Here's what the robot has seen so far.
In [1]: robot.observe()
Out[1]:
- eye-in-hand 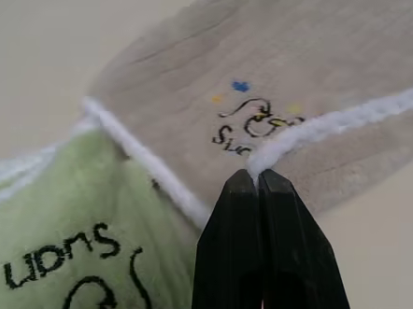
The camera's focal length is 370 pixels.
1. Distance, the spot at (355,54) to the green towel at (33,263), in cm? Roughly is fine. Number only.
20
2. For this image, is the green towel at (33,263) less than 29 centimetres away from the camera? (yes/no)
yes
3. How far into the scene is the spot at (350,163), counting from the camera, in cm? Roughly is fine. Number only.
18
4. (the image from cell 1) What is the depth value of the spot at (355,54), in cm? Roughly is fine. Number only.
22
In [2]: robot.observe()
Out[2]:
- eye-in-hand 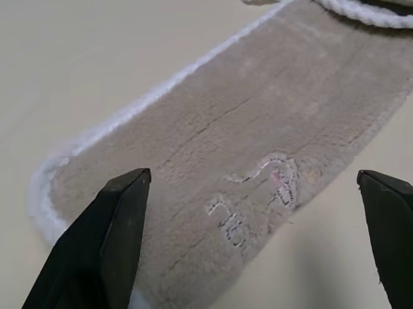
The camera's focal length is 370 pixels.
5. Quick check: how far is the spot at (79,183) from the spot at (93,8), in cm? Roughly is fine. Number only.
18
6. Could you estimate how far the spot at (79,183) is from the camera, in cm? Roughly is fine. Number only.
20
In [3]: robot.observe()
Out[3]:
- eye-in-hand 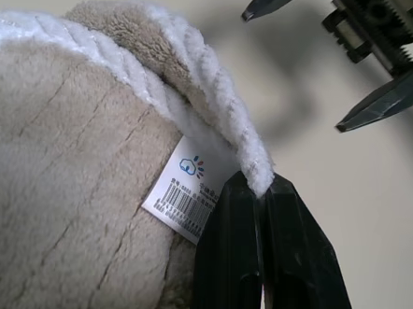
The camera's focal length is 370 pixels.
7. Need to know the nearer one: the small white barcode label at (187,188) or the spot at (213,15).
small white barcode label at (187,188)
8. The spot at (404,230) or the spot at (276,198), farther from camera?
spot at (404,230)
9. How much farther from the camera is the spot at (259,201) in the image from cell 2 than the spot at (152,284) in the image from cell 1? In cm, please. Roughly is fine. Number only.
4
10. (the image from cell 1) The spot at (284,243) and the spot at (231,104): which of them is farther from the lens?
spot at (231,104)
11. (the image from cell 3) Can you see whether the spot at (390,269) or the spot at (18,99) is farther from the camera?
spot at (390,269)
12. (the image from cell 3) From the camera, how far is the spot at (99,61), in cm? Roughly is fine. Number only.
13
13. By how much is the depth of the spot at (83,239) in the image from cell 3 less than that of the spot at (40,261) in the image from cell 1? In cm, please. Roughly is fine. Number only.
3
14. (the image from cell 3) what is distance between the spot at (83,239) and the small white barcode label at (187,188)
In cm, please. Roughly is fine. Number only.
4
